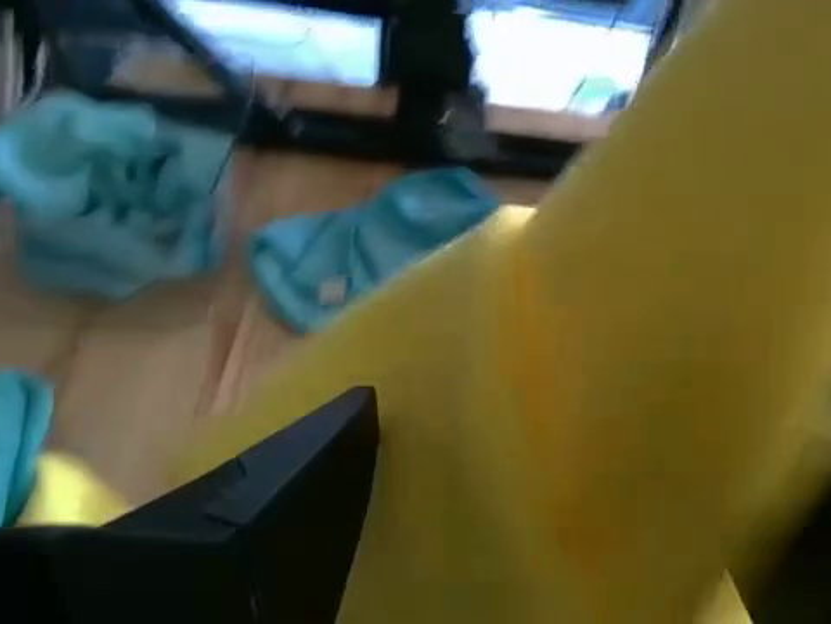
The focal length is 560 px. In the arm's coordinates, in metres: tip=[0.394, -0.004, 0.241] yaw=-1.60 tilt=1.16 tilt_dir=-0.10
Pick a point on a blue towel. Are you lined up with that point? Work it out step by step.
Blue towel: pixel (103, 172)
Spot straight below the gripper: (535, 408)
Gap right in the image: about -0.272 m
Gap up in the image: about 0.306 m
Image right, in the arm's axes = (cos(yaw), sin(yaw)) = (cos(-1.60), sin(-1.60)) = (-0.029, -1.000)
Image up, in the arm's axes = (-sin(yaw), cos(yaw)) = (1.000, -0.029)
Move = gap right * image right + gap up * image up = -0.272 * (-0.029, -1.000) + 0.306 * (1.000, -0.029) = (0.314, 0.263) m
Target = tip + move = (0.394, -0.004) + (0.314, 0.263) = (0.708, 0.259) m
Distance to move = sqrt(0.314^2 + 0.263^2) = 0.410 m
Lined up (within 0.02 m)? 0.410 >= 0.02, so no
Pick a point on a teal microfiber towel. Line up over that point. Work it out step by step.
Teal microfiber towel: pixel (322, 257)
Spot straight below the gripper: (535, 408)
Gap right in the image: about -0.110 m
Gap up in the image: about 0.306 m
Image right, in the arm's axes = (cos(yaw), sin(yaw)) = (cos(-1.60), sin(-1.60)) = (-0.029, -1.000)
Image up, in the arm's axes = (-sin(yaw), cos(yaw)) = (1.000, -0.029)
Move = gap right * image right + gap up * image up = -0.110 * (-0.029, -1.000) + 0.306 * (1.000, -0.029) = (0.309, 0.101) m
Target = tip + move = (0.394, -0.004) + (0.309, 0.101) = (0.703, 0.097) m
Distance to move = sqrt(0.309^2 + 0.101^2) = 0.325 m
Lined up to begin with (within 0.02 m)? 0.325 >= 0.02, so no
